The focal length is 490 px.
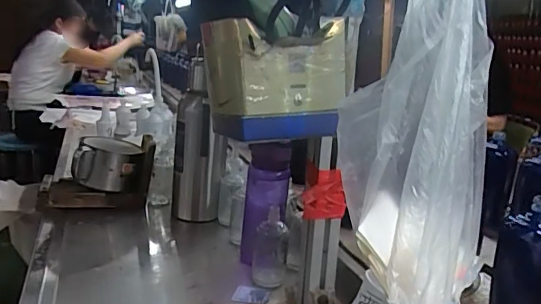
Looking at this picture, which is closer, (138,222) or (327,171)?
(327,171)

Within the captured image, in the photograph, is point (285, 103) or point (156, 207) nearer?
point (285, 103)

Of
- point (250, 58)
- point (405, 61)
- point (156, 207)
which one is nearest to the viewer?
point (405, 61)

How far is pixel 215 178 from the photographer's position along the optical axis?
100.3cm

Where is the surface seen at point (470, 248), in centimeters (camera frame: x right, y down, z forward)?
(19.5, 9.5, 47.5)

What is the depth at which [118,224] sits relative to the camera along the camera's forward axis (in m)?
0.94

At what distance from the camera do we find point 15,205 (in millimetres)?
1965

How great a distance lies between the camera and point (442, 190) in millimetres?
359

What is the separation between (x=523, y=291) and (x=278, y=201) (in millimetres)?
403

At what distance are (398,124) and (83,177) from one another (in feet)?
2.57

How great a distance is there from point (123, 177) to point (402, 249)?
2.525 feet

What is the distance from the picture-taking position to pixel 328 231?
0.67 meters

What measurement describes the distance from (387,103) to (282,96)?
0.571 feet

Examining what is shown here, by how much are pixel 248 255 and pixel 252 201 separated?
0.325 feet

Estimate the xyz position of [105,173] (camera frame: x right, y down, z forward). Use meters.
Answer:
(-0.345, 0.045, 1.013)

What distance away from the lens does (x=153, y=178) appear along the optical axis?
105.8cm

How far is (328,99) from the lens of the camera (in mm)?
586

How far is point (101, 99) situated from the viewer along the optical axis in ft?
7.80

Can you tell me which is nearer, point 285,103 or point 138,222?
point 285,103

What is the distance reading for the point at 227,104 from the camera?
55.8 cm

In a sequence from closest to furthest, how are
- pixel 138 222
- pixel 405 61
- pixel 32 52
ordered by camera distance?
pixel 405 61 < pixel 138 222 < pixel 32 52

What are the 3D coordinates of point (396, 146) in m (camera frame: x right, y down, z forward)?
(0.106, -0.004, 0.407)

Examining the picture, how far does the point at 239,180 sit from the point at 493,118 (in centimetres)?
158.6
